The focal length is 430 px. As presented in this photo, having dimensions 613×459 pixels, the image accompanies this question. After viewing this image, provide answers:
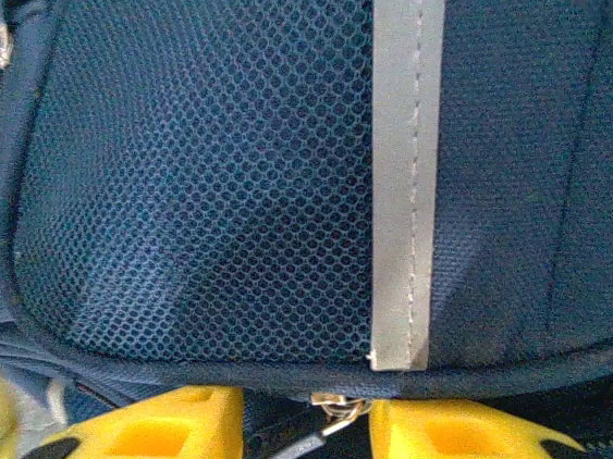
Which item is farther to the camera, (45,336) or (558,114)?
(45,336)

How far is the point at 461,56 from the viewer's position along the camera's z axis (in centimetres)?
6.9

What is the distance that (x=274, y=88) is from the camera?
75 millimetres

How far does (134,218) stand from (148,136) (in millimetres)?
17

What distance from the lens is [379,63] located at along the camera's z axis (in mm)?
70

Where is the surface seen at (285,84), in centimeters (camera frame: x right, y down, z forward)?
(-0.4, -2.5, 7.5)

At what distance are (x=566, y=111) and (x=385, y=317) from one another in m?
0.046

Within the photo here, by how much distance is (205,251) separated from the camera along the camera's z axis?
0.083 metres

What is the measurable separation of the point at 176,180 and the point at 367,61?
0.041 meters

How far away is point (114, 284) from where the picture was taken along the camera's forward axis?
8.8 cm

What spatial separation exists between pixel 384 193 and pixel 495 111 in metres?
0.023

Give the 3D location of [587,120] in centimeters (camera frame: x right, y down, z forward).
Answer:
(4.8, -1.9, 7.2)

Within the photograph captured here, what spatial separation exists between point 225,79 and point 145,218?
0.032 meters

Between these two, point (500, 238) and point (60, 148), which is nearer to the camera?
point (500, 238)

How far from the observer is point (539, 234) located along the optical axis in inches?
2.88

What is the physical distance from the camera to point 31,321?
0.096 m

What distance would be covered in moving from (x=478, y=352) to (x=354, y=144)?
0.043m

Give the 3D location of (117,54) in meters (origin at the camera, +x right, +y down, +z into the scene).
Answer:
(-0.040, -0.037, 0.089)

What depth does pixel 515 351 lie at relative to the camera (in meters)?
0.075

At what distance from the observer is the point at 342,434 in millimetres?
89
